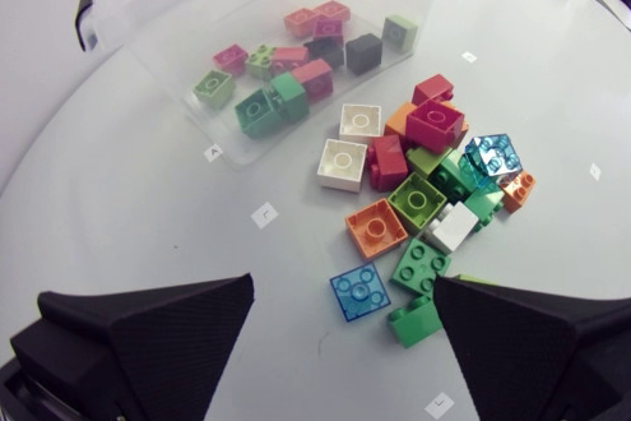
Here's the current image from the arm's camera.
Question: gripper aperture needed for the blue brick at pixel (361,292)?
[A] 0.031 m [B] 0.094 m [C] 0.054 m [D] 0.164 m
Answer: A

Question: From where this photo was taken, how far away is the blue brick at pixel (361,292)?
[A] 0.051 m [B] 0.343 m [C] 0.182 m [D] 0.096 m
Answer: C

